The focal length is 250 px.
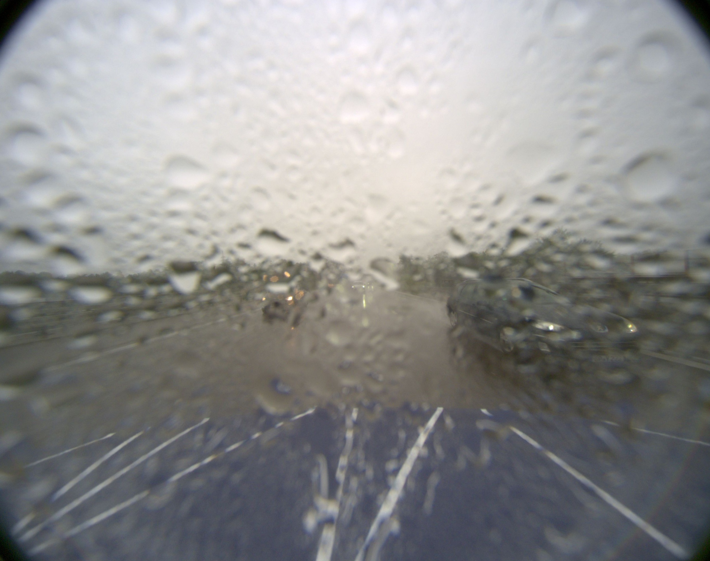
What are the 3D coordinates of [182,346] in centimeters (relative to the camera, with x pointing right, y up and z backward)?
(-478, -174, -686)

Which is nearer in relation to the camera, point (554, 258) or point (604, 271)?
point (604, 271)

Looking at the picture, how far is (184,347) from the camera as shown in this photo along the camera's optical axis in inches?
268

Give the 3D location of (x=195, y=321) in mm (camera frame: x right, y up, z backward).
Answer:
(-7332, -1724, -11397)

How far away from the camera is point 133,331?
30.4 ft

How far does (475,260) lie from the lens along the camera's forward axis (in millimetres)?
60033

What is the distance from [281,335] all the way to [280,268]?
4702 centimetres

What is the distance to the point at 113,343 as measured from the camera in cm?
746

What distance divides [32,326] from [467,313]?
496 inches

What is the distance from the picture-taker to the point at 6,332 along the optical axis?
688 centimetres

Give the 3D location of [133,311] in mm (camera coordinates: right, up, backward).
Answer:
(-9607, -1201, -10739)

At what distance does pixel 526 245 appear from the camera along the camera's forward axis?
46.0m

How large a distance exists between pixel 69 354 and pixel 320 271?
65.7m

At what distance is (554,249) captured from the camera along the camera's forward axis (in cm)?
3692

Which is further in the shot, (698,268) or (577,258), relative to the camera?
(577,258)

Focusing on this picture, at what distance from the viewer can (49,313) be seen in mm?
7992

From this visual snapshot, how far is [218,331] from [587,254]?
46386mm

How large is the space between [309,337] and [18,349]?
305 inches

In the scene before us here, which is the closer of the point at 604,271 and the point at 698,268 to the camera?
the point at 698,268

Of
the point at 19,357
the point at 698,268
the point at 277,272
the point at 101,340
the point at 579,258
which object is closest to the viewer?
the point at 19,357

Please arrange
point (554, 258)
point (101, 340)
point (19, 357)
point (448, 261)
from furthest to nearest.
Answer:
point (448, 261) → point (554, 258) → point (101, 340) → point (19, 357)

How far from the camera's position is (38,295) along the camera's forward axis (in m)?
40.0

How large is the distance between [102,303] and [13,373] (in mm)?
6846
